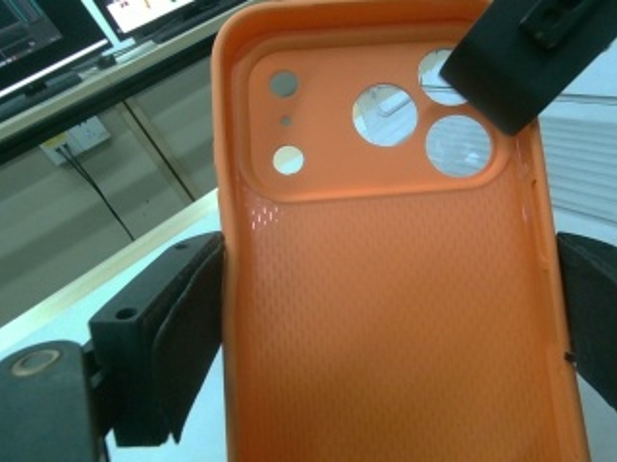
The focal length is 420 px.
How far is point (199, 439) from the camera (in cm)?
20.7
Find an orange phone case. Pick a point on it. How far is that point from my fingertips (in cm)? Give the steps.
Where the fingertips would meet: pixel (385, 255), depth ≈ 11.2 cm
Orange phone case: pixel (396, 337), depth ≈ 8.7 cm
Forward = object depth - fingertip depth = 8.7 - 11.2 = -2.5 cm
Right of the fingertips ≈ 0.0 cm
Down from the fingertips ≈ 1.6 cm
Straight-line distance = √(forward² + right² + down²) = √((-2.5)² + 0.0² + 1.6²) = 3.0 cm
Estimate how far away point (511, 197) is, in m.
0.09
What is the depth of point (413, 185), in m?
0.09
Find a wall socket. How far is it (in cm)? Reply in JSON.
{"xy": [87, 133], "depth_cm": 121.5}
